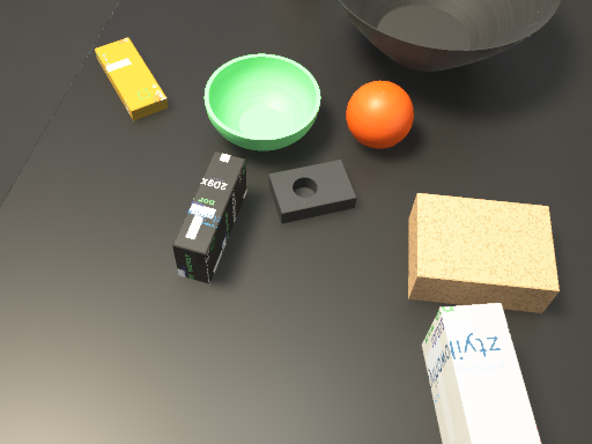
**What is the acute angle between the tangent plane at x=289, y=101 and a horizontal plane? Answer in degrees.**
Approx. 39°

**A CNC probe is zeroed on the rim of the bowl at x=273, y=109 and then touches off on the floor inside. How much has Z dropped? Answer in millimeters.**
Approx. 36mm

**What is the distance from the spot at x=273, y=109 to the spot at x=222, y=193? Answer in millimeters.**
Approx. 136mm

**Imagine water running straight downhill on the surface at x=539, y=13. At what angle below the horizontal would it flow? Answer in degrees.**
Approx. 58°

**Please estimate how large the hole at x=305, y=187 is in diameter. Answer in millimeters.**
Approx. 20mm

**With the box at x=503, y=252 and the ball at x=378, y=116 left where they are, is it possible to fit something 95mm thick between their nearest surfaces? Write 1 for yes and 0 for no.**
0

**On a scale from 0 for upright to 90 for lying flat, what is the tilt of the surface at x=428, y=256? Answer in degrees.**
Approx. 90°

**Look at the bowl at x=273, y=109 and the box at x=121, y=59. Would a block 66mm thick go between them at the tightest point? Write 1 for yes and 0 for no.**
0

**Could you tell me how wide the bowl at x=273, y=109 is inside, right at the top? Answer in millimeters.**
Approx. 90mm

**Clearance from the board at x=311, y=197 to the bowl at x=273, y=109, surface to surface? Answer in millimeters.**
Approx. 19mm

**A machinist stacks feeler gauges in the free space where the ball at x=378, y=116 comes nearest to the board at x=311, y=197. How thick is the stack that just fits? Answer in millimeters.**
Approx. 24mm

